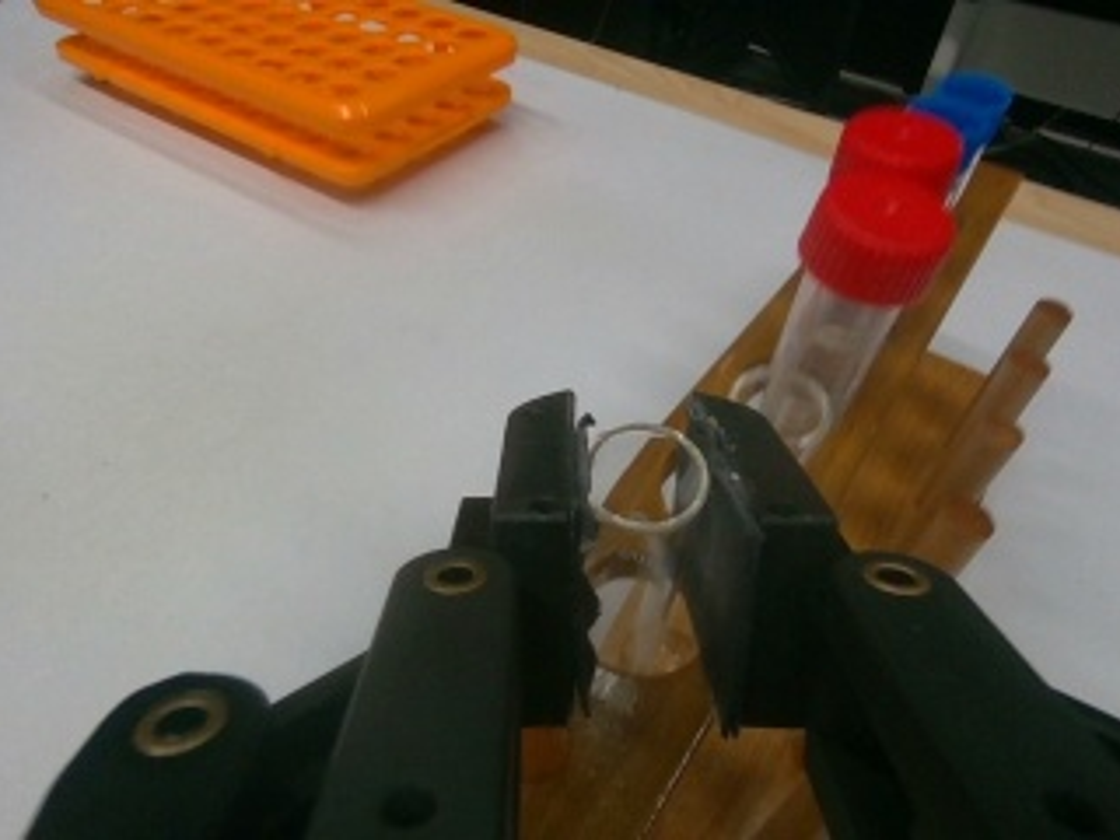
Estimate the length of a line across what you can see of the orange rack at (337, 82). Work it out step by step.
True size ≈ 20.0 cm
Opposite edges: (127, 94), (509, 94)
Size in the image = 509 - 127 = 382 px
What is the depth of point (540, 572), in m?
0.077
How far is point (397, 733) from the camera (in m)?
0.053
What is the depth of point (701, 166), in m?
0.398
